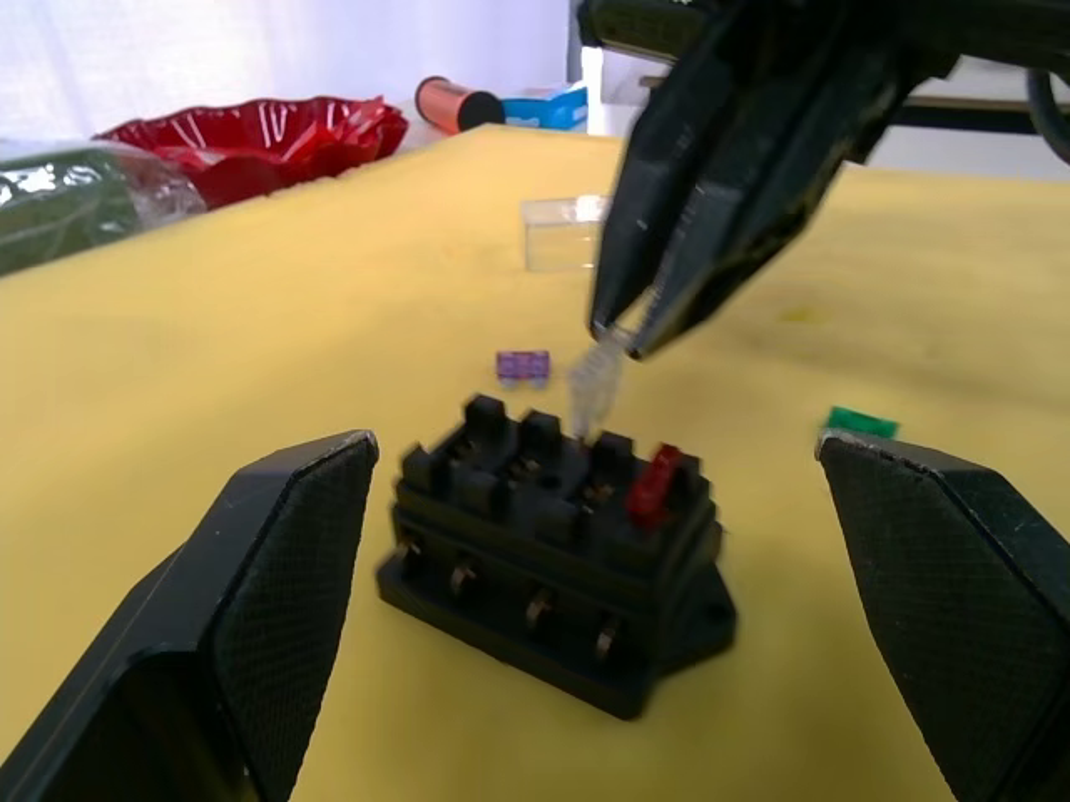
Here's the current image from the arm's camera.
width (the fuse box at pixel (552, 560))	5.3cm
